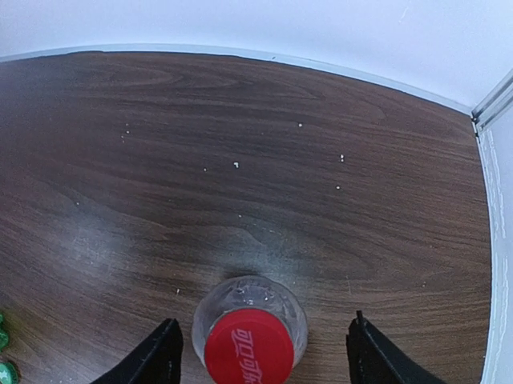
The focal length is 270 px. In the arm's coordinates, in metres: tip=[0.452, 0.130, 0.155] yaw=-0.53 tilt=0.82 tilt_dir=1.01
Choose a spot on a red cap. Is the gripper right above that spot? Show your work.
Red cap: pixel (248, 348)
Where the gripper would land: (264, 336)
Error right in the image ~ -0.005 m
Error up in the image ~ -0.002 m
Image right, in the arm's axes = (cos(yaw), sin(yaw)) = (cos(-0.53), sin(-0.53)) = (0.863, -0.506)
Image up, in the arm's axes = (-sin(yaw), cos(yaw)) = (0.506, 0.863)
Move = error right * image right + error up * image up = -0.005 * (0.863, -0.506) + (-0.002) * (0.506, 0.863) = (-0.005, 0.001) m
Goal = tip + move = (0.452, 0.130) + (-0.005, 0.001) = (0.447, 0.131) m
Length of the move = sqrt((-0.005)**2 + 0.001**2) = 0.005 m
Lined up (within 0.02 m)? 0.005 < 0.02, so yes
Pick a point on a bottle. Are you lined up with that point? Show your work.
Bottle: pixel (250, 328)
Where the gripper would land: (264, 336)
Error right in the image ~ -0.005 m
Error up in the image ~ 0.004 m
Image right, in the arm's axes = (cos(yaw), sin(yaw)) = (cos(-0.53), sin(-0.53)) = (0.863, -0.506)
Image up, in the arm's axes = (-sin(yaw), cos(yaw)) = (0.506, 0.863)
Move = error right * image right + error up * image up = -0.005 * (0.863, -0.506) + 0.004 * (0.506, 0.863) = (-0.002, 0.006) m
Goal = tip + move = (0.452, 0.130) + (-0.002, 0.006) = (0.450, 0.136) m
Length of the move = sqrt((-0.002)**2 + 0.006**2) = 0.006 m
Lined up (within 0.02 m)? 0.006 < 0.02, so yes
